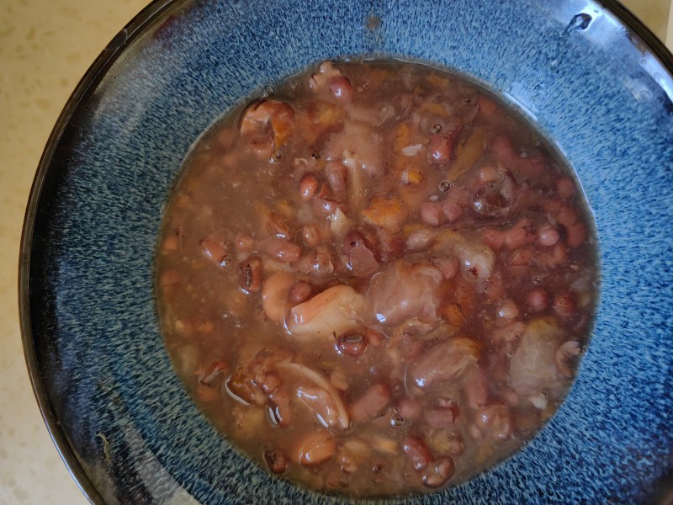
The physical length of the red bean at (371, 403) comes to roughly 14 millimetres.
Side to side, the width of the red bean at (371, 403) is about 8 millimetres.
